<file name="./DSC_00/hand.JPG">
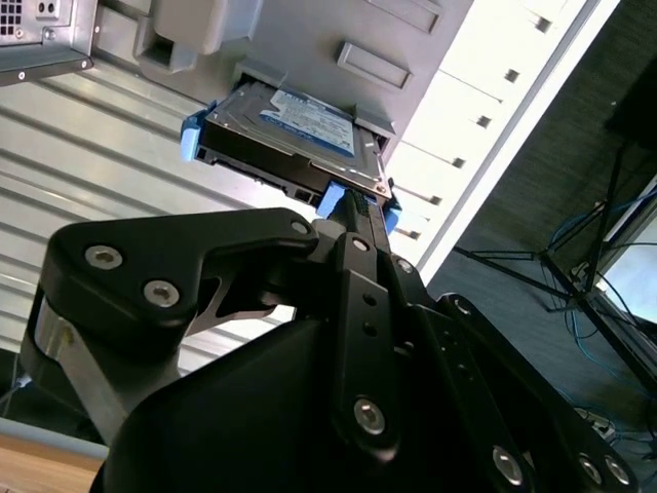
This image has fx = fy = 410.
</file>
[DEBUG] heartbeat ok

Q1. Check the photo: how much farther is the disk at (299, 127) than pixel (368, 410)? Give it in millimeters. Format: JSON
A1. {"value_mm": 170}

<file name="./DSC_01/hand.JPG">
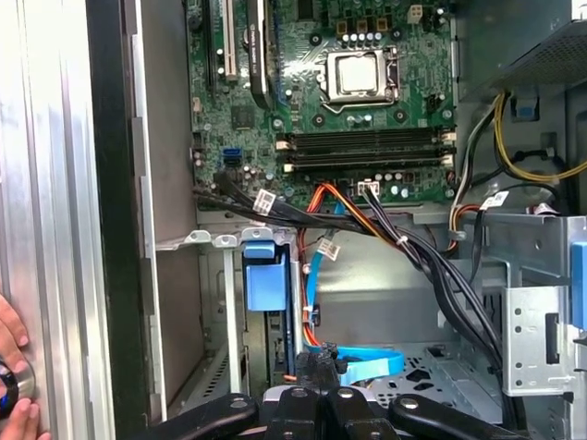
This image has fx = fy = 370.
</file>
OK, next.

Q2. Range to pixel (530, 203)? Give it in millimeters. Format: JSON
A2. {"value_mm": 344}

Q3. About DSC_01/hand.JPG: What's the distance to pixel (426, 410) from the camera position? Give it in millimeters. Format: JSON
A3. {"value_mm": 104}

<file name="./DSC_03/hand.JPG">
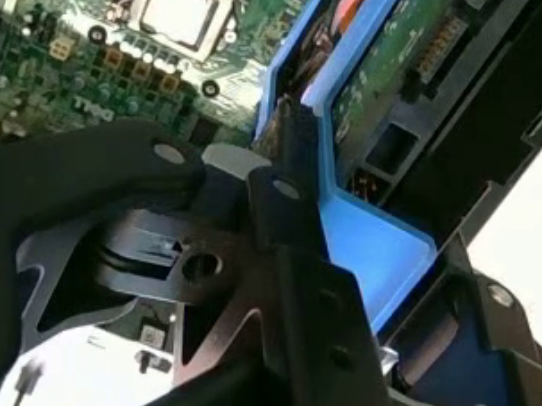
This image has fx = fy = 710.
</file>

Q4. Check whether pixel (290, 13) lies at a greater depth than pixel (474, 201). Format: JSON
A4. {"value": true}

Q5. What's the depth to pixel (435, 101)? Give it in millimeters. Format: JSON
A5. {"value_mm": 129}

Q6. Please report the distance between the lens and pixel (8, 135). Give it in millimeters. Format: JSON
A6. {"value_mm": 452}

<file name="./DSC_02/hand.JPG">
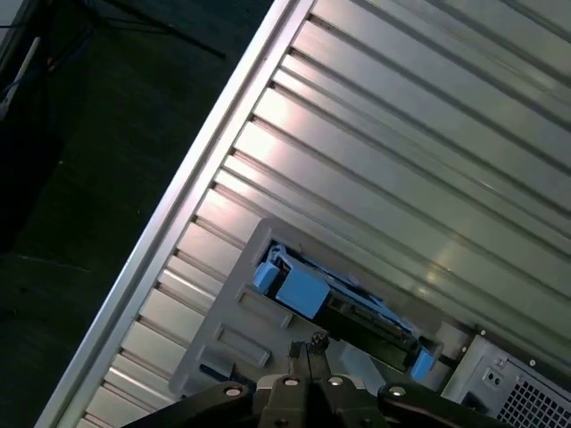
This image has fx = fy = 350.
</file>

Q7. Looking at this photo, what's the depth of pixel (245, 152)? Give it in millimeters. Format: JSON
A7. {"value_mm": 363}

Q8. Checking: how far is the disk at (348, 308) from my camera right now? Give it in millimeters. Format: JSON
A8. {"value_mm": 213}

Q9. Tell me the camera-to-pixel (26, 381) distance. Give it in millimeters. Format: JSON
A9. {"value_mm": 1172}

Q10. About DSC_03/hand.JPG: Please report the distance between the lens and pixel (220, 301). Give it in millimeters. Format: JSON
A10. {"value_mm": 109}

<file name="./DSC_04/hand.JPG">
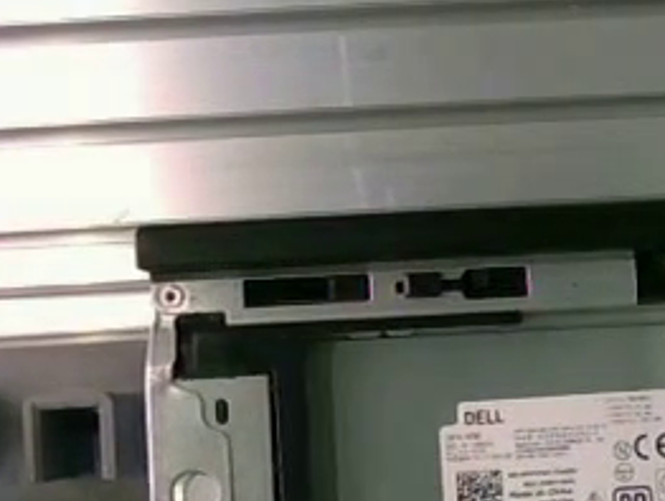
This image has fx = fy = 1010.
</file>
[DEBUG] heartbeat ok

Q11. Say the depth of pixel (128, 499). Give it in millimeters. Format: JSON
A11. {"value_mm": 373}

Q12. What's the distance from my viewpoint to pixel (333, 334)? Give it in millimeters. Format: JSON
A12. {"value_mm": 220}

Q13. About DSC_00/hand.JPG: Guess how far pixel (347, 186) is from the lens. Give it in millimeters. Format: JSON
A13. {"value_mm": 204}

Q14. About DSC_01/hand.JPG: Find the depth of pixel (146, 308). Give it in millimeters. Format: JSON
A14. {"value_mm": 199}

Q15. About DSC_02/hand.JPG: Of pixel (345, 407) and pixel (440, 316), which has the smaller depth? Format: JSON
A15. {"value": "pixel (345, 407)"}

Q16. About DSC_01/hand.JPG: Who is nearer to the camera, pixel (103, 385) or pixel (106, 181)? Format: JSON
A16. {"value": "pixel (106, 181)"}

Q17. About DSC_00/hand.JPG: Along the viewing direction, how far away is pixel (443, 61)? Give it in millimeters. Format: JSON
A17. {"value_mm": 317}

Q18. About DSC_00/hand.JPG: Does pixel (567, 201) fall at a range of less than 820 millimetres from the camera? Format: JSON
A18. {"value": false}

